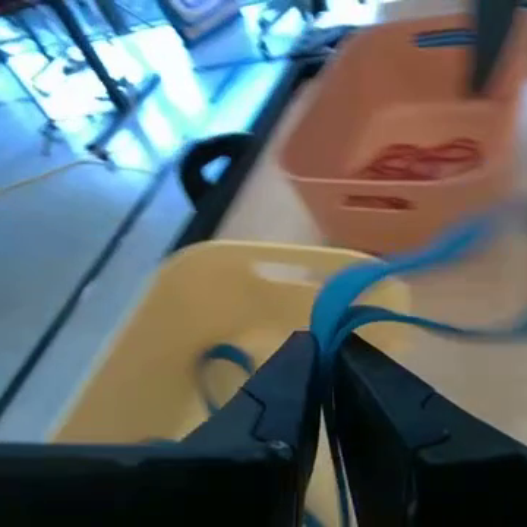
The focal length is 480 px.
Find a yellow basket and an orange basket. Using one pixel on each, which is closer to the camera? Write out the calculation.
Yellow basket: at (234, 287), depth: about 29.1 cm
Orange basket: at (393, 103), depth: about 43.1 cm
Depths: 29.1 < 43.1
Closer: yellow basket
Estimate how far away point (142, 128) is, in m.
2.68
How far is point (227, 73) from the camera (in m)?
2.80
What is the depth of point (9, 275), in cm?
211.4
